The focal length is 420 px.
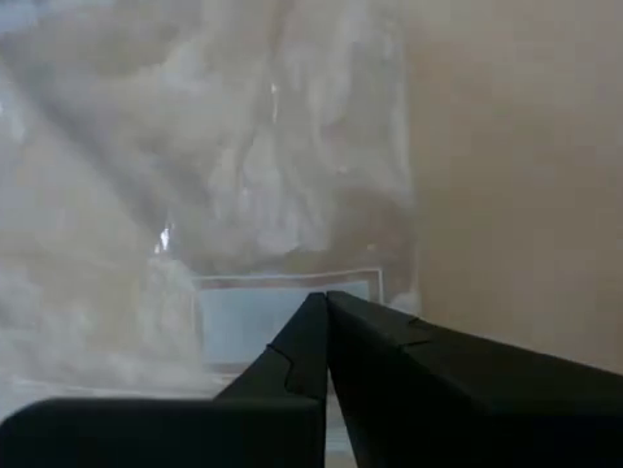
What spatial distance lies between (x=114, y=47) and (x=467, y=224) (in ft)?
0.301

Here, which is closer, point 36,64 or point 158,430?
point 158,430

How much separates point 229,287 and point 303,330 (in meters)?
0.030

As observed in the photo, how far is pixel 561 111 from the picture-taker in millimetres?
83

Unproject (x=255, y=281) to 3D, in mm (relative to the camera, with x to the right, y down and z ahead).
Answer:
(-14, 12, 104)

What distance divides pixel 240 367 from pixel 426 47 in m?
0.086

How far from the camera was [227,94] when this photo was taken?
0.306 ft

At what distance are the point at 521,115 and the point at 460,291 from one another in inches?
1.46

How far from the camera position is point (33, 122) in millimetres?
105

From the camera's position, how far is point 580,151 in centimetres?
8.3

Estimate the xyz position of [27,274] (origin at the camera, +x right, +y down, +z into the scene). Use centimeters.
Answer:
(-7.6, 1.1, 10.7)

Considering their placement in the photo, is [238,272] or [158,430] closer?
[158,430]

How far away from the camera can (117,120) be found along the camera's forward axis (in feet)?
0.325

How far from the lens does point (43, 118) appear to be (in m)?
0.104

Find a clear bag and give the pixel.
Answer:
[182,195]

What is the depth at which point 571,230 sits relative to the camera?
8.4cm

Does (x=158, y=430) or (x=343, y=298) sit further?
(x=343, y=298)

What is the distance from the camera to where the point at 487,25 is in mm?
85
